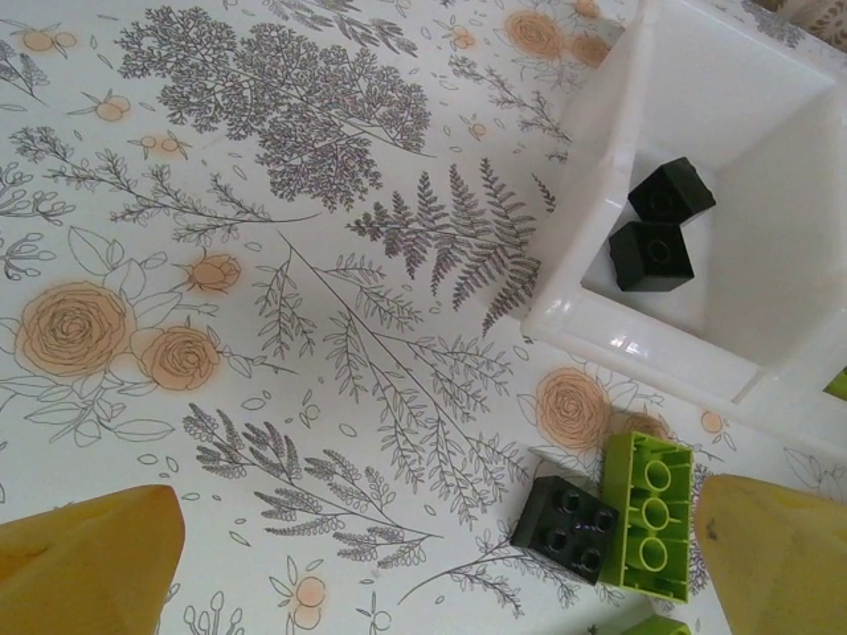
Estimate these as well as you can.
Is the green brick near 647,513 lost if only the left half of the frame is kept?
(A) yes
(B) no
A
Would the green brick near 647,513 get closer to the centre if the camera's view shifted left?
(A) yes
(B) no
B
